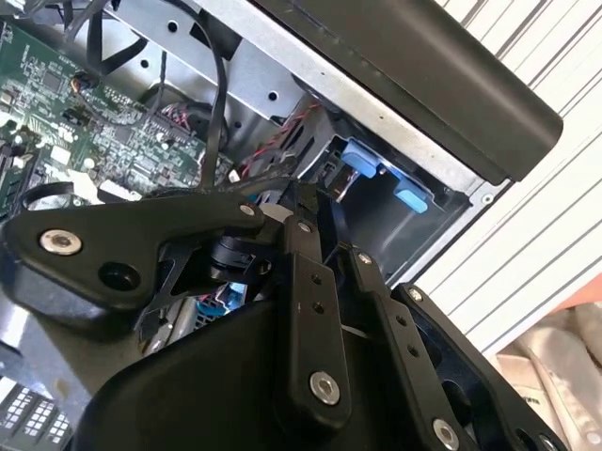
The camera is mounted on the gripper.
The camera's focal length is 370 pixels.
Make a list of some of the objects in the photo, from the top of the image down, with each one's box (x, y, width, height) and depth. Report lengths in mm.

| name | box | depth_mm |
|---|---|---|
| black cable | [162, 0, 66, 189] | 210 |
| black cable | [87, 10, 61, 66] | 193 |
| green circuit board | [0, 23, 205, 190] | 278 |
| black cable | [73, 51, 94, 77] | 285 |
| black cable | [137, 84, 50, 21] | 288 |
| black cable | [20, 182, 54, 28] | 185 |
| black cable | [97, 188, 31, 16] | 200 |

